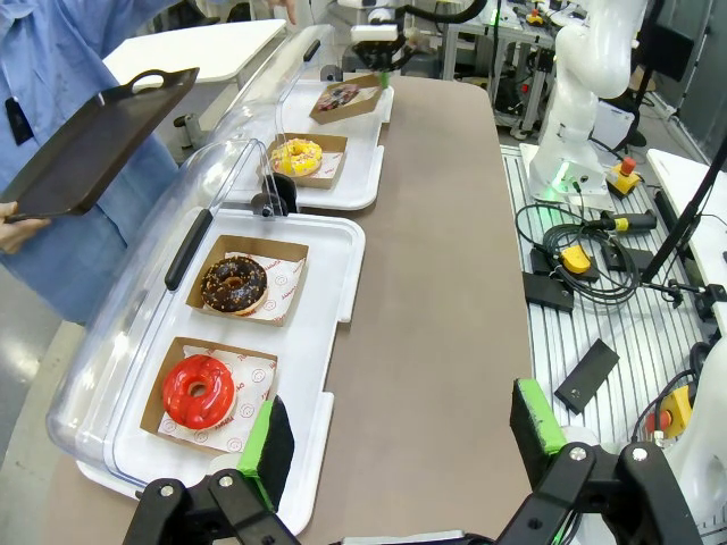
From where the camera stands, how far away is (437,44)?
255.0 centimetres

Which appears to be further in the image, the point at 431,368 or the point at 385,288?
the point at 385,288

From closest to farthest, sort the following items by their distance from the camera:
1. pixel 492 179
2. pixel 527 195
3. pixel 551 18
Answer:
pixel 492 179
pixel 527 195
pixel 551 18

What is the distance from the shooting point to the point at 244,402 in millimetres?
461

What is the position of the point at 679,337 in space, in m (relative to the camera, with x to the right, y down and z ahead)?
(0.668, 0.126, 0.677)

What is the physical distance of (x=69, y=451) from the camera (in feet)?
0.92

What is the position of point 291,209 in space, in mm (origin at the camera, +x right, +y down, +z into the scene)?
(-112, -108, 635)

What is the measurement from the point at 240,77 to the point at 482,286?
1073 millimetres

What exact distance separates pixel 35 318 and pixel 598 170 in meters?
2.30

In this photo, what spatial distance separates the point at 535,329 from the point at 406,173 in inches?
14.74

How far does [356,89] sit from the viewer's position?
78.5cm

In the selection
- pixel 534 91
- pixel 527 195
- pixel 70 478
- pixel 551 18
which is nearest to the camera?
pixel 70 478

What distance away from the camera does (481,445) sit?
1.441ft

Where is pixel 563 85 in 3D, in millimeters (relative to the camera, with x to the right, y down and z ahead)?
(453, -433, 778)

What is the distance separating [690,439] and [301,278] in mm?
528

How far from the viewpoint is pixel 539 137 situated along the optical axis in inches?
94.95

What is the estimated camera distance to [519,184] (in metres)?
0.96

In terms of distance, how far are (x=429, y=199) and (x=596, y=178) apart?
0.52m

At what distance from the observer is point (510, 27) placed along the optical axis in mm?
1839

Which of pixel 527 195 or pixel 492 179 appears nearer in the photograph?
pixel 492 179

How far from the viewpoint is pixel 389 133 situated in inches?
32.37

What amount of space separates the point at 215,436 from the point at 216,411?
3.6cm

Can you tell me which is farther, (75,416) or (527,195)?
(527,195)
